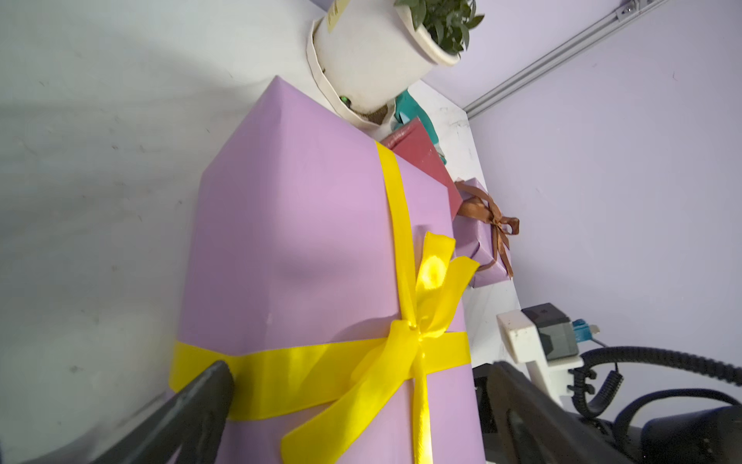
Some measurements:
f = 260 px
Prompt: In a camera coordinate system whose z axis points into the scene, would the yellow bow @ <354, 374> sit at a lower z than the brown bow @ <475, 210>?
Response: yes

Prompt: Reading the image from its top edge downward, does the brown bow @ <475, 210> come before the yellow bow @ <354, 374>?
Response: yes

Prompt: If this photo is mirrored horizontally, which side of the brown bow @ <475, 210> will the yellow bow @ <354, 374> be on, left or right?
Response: right

